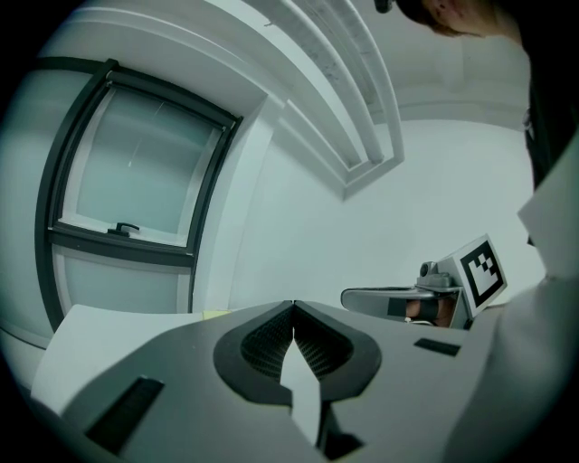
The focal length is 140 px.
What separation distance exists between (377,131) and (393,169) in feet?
1.662

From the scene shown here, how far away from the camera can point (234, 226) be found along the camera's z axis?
1.719 feet

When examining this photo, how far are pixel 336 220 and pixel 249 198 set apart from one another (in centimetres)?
83.5

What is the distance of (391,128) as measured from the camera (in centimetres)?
64.3

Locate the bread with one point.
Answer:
(214, 313)

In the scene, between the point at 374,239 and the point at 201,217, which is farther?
the point at 374,239

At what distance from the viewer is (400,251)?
79.8cm

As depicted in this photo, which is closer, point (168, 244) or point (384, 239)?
point (168, 244)

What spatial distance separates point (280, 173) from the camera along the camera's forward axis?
2.232 feet

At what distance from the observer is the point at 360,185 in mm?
1099

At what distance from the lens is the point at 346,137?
0.886 meters

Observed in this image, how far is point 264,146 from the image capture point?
549mm

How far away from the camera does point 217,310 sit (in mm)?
503

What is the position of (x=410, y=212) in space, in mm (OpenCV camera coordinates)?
(860, -135, 792)

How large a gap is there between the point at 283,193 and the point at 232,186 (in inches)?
11.72

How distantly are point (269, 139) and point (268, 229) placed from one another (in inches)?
17.02

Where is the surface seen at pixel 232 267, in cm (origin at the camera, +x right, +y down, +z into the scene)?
(-24.4, 14.9, 53.8)

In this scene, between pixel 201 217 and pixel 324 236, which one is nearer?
pixel 201 217
